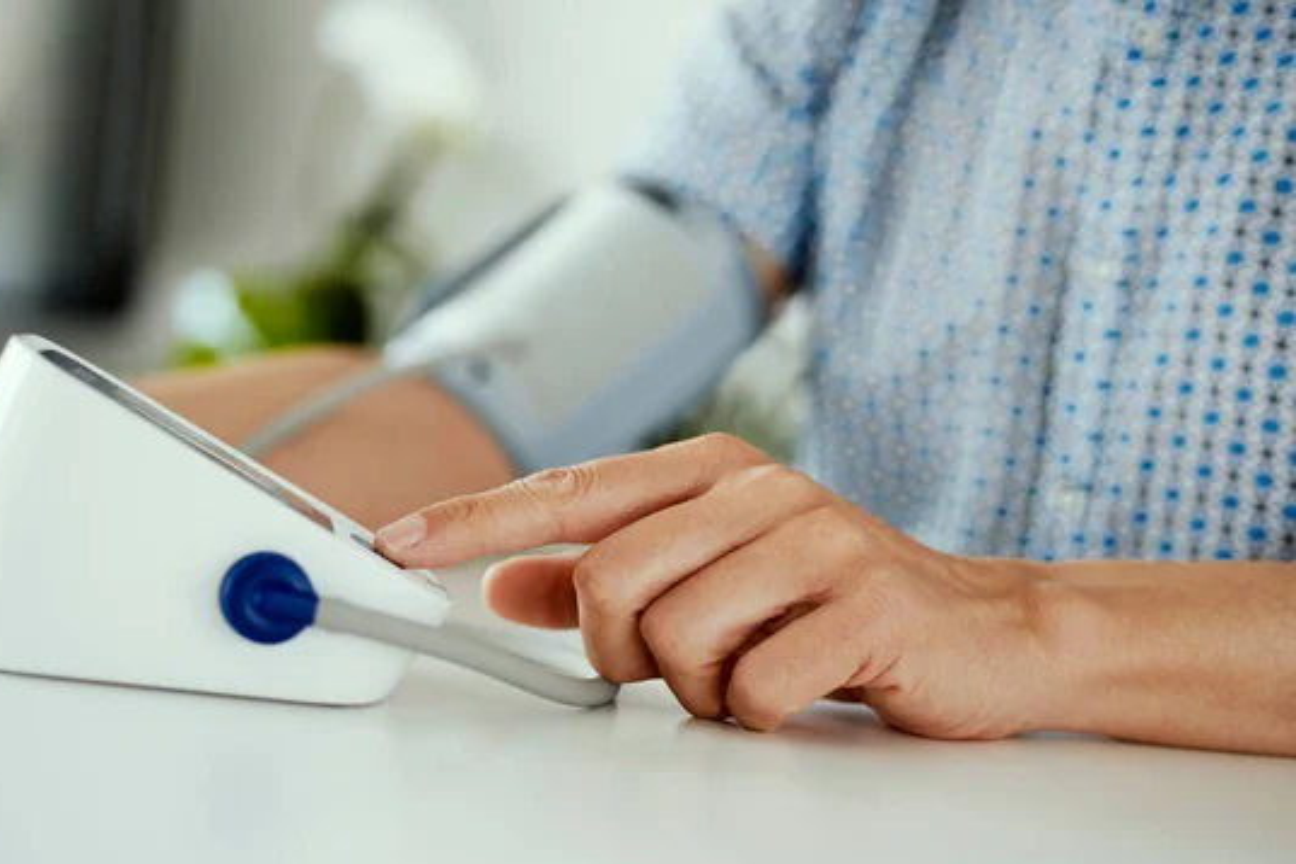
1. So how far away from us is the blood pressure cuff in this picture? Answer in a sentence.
In camera coordinates, the blood pressure cuff has a depth of 85.5 centimeters.
